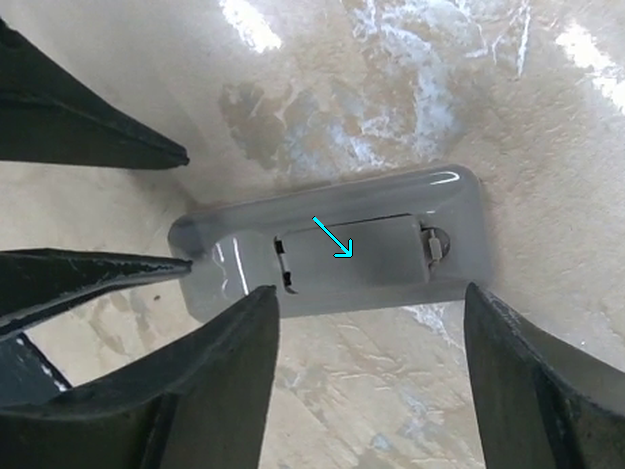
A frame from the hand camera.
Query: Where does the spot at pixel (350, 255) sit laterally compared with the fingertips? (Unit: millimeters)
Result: 7 to the left
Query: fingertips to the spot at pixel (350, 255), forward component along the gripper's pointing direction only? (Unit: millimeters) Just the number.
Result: 38
